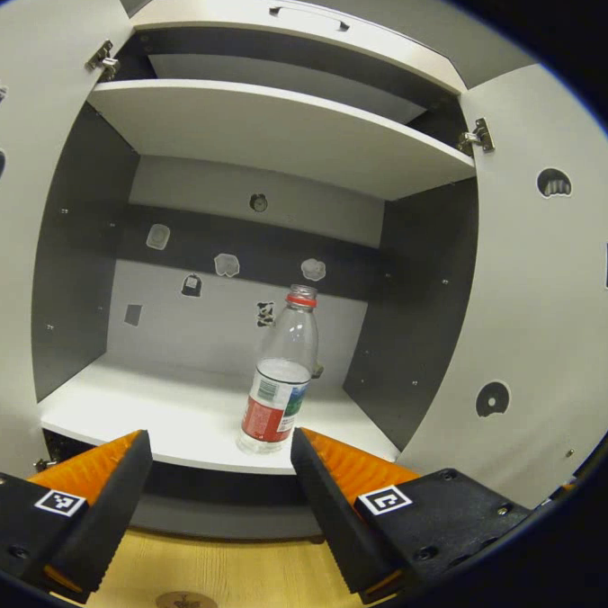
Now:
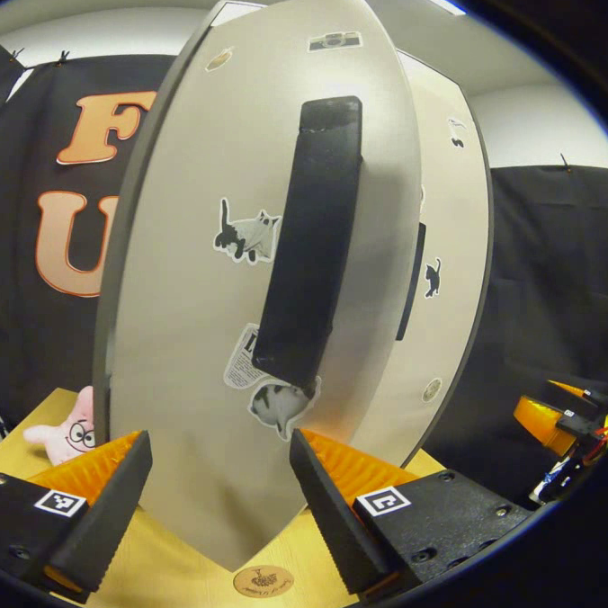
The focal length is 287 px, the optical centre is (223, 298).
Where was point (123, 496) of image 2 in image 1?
on the gripper
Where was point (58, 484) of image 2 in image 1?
on the gripper
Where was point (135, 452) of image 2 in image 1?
on the gripper
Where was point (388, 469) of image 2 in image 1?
on the gripper
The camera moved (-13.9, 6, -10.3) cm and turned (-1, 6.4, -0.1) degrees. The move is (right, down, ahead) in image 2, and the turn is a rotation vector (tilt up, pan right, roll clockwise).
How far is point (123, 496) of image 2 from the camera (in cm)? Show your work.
In image 1: it moves with the camera, so can't triangulate
Depth by eye ≈ 8.8 cm
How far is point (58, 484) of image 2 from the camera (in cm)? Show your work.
In image 1: it moves with the camera, so can't triangulate
Depth by eye ≈ 7.5 cm
